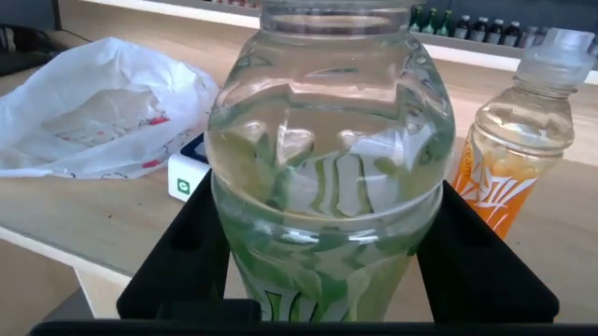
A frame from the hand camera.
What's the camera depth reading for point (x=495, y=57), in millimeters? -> 461 mm
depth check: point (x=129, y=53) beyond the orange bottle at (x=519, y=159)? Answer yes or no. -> Yes
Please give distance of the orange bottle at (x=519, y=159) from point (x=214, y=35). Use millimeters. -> 645 mm
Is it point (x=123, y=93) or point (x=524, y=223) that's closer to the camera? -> Point (x=524, y=223)
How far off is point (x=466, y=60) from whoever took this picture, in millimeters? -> 472 mm
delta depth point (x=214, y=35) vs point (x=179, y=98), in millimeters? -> 121 mm
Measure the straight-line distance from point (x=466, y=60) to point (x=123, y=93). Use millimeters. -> 610 mm
